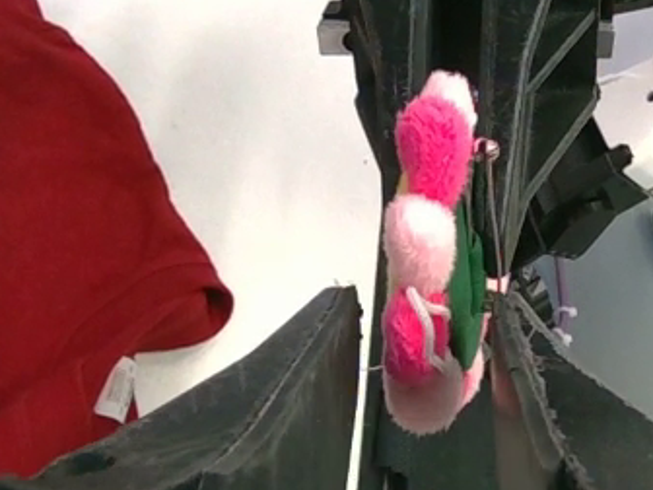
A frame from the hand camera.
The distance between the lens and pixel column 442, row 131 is 13.8 centimetres.
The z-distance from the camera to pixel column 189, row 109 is 49.9 centimetres.
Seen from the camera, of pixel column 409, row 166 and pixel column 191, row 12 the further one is pixel column 191, row 12.
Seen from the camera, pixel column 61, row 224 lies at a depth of 39.8 centimetres.
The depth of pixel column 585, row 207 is 51.5 centimetres.
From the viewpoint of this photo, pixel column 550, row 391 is 9.3 centimetres away.
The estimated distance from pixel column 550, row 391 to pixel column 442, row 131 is 5.8 centimetres.
